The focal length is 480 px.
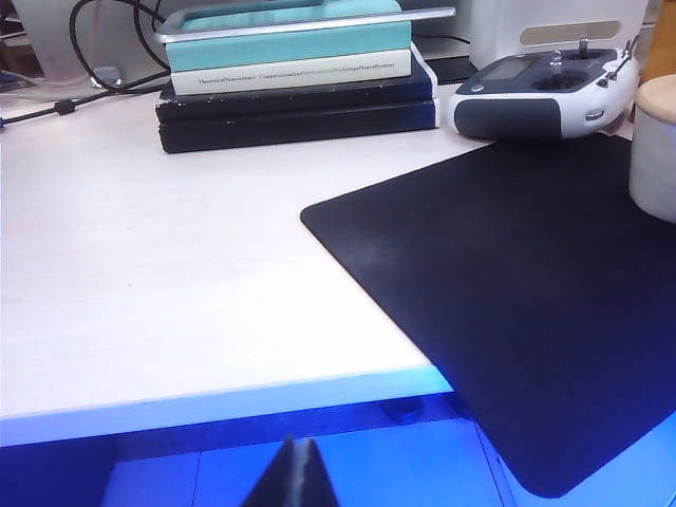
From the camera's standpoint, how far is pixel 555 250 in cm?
33.2

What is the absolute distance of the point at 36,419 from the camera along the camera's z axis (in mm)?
261

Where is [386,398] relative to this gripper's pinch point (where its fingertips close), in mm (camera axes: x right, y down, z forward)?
(31, 44, 177)

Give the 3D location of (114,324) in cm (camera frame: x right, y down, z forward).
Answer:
(-14.9, 4.5, 31.0)

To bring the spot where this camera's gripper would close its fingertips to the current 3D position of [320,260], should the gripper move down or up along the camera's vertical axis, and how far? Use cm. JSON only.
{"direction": "up", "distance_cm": 3.4}

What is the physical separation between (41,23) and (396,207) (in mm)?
611

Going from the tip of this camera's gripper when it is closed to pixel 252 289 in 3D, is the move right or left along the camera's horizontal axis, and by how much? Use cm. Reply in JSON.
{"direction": "left", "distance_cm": 5.5}

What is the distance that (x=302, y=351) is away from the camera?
0.280m

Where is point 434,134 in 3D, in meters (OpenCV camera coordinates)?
(0.093, -0.127, 0.507)

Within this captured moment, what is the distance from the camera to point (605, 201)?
1.232 feet

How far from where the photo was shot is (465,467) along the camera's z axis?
3.196ft

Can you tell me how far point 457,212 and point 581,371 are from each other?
0.529 ft

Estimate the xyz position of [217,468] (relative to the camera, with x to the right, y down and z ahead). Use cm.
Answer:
(-28.1, 46.2, 104.1)

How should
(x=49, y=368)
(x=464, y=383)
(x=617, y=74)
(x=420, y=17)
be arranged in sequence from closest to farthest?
(x=464, y=383)
(x=49, y=368)
(x=617, y=74)
(x=420, y=17)

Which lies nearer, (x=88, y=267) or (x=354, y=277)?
(x=354, y=277)

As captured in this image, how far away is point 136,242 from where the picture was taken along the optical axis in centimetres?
38.4

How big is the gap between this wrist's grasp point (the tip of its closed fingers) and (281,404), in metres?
0.182

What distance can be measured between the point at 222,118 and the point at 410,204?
0.778 ft

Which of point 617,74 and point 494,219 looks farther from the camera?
point 617,74

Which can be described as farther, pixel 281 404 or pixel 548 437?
pixel 281 404

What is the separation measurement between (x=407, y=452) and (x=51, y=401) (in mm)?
866

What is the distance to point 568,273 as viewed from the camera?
31.3 centimetres

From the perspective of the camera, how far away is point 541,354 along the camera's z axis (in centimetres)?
26.4

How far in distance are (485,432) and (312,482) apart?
178mm

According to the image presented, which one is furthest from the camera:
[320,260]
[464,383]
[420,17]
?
[420,17]

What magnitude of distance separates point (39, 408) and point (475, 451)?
0.916 metres

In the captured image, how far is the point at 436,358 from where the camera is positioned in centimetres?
26.6
